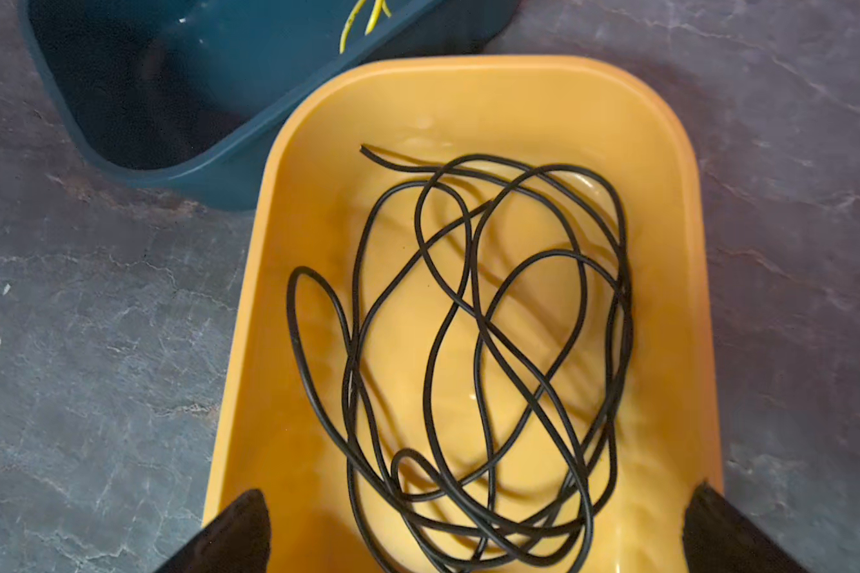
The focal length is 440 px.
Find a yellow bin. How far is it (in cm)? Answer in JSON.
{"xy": [539, 110], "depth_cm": 19.5}
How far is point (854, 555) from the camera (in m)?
0.178
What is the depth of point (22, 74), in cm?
28.8
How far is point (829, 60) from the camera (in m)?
0.229
